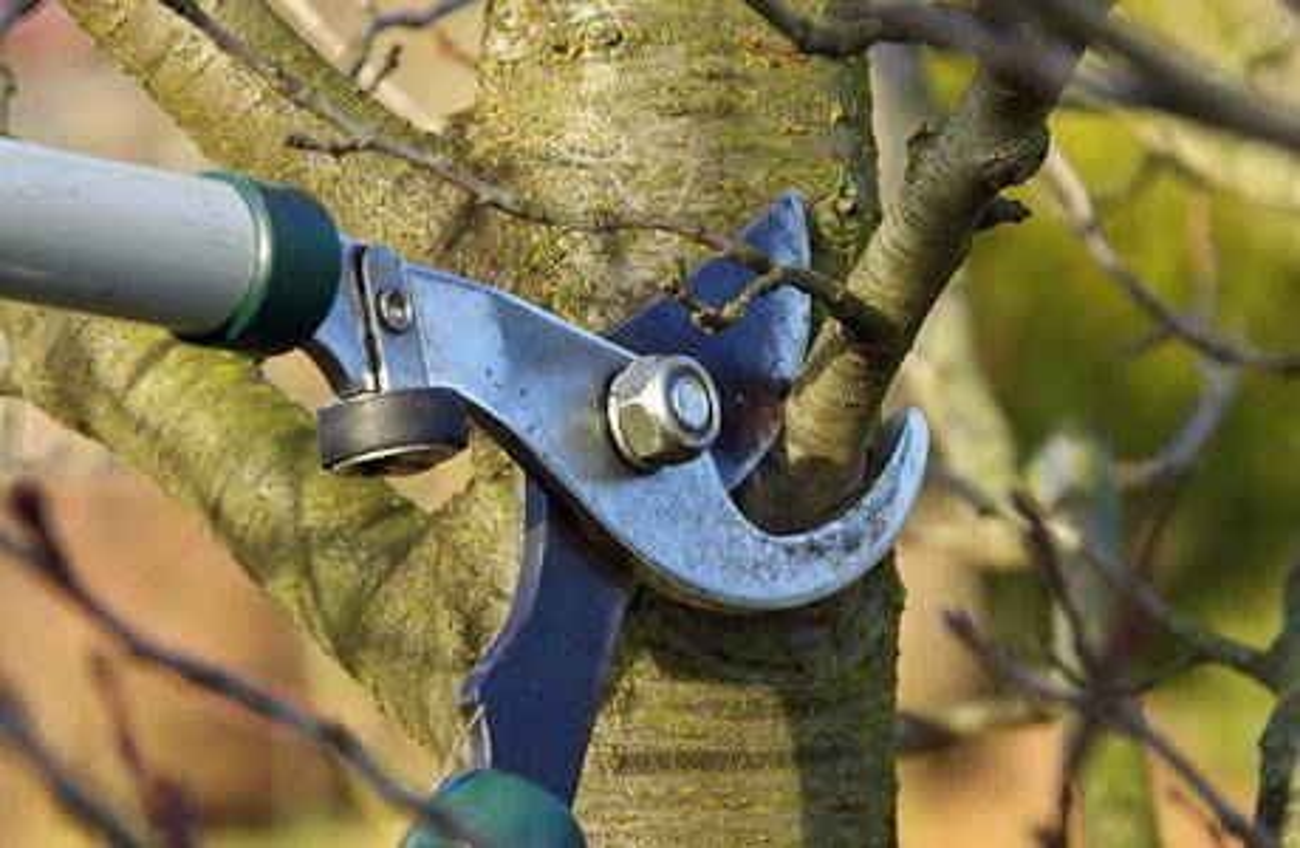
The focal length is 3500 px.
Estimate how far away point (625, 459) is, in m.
0.685
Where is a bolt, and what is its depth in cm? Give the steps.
Pixel: (662, 411)
Opposite edges: (640, 467), (685, 357)
Apparent span = sqrt((685 - 640)^2 + (467 - 357)^2) = 119 px
True span ≈ 2.3 cm
Depth = focal length * true span / apparent span = 3500 * 2.3 / 119 = 67.6 cm
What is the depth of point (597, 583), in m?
0.685
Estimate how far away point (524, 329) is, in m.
0.669
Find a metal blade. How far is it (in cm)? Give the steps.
Pixel: (575, 572)
Opposite edges: (490, 764), (801, 204)
Apparent span = sqrt((801 - 490)^2 + (764 - 204)^2) = 641 px
True span ≈ 12.4 cm
Depth = focal length * true span / apparent span = 3500 * 12.4 / 641 = 67.7 cm
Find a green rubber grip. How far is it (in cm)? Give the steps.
Pixel: (281, 269)
Opposite edges: (264, 354), (295, 187)
Apparent span = sqrt((295 - 264)^2 + (354 - 187)^2) = 170 px
True span ≈ 2.9 cm
Depth = focal length * true span / apparent span = 3500 * 2.9 / 170 = 59.7 cm
